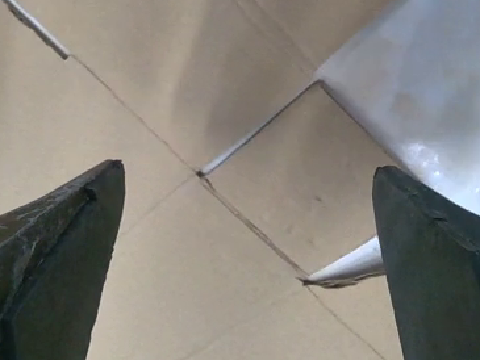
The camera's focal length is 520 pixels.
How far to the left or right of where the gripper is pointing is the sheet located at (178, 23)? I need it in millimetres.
20 to the left
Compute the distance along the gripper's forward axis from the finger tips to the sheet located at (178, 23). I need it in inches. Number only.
1.7
